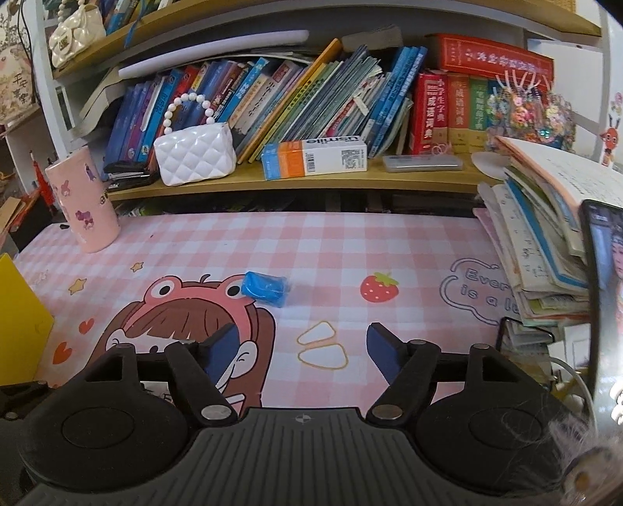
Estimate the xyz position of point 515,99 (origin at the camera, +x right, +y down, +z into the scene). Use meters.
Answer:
(0.282, -0.211, 0.263)

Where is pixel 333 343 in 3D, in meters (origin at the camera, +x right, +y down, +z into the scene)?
(0.027, 0.071, 0.234)

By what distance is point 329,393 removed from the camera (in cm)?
19.9

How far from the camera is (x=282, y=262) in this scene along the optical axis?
1.061ft

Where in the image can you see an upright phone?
(600, 292)

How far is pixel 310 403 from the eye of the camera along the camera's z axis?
0.641 ft

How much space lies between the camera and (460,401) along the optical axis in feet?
0.181

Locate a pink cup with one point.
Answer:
[83,202]

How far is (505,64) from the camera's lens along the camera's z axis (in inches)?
11.19

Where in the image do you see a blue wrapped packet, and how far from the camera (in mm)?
[264,288], 257 mm

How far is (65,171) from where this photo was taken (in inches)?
12.08

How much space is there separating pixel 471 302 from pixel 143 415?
0.915 feet

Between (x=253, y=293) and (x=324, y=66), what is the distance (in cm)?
32.5

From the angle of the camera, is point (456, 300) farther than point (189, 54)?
No

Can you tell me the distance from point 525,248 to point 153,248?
44.4 centimetres

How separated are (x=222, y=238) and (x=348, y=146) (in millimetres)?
210

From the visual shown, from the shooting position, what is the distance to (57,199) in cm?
32.8

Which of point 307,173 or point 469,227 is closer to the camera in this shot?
point 469,227

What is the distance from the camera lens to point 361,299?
0.881 feet

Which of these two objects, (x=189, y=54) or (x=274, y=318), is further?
(x=189, y=54)
